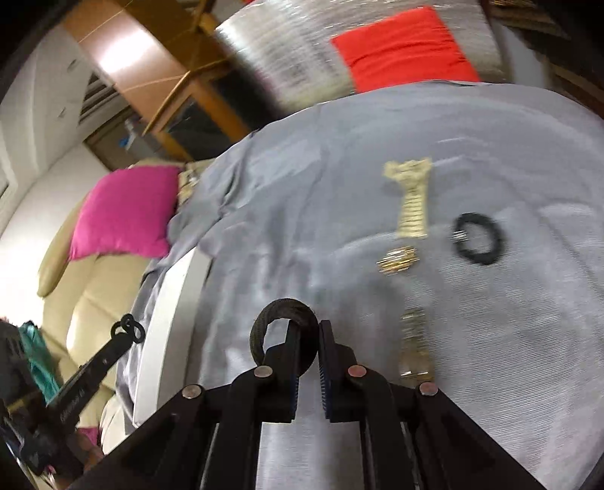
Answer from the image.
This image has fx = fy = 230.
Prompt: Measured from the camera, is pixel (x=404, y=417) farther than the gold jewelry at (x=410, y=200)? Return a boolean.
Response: false

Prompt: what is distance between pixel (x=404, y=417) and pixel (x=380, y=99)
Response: 0.639 m

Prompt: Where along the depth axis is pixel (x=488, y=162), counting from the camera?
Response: 0.202 m

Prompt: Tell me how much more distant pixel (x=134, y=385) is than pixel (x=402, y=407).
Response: 0.322 m

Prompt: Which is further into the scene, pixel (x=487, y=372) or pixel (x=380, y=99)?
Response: pixel (x=380, y=99)

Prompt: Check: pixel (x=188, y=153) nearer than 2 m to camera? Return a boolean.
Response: true

